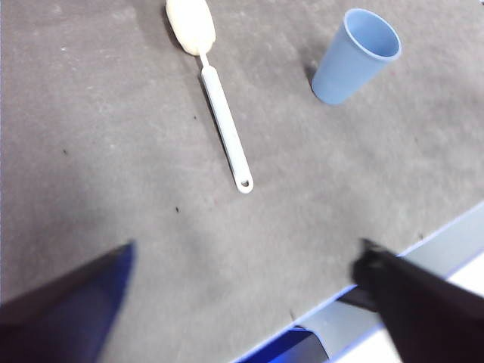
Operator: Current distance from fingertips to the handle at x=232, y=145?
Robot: 26.6 centimetres
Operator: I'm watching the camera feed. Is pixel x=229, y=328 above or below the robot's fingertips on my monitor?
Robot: below
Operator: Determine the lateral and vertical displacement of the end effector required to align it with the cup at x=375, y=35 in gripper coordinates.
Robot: right: 16.4 centimetres, up: 9.2 centimetres
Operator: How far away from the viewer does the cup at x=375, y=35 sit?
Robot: 44.4 centimetres
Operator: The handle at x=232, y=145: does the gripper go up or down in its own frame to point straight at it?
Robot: down
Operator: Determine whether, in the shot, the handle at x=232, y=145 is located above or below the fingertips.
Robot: above
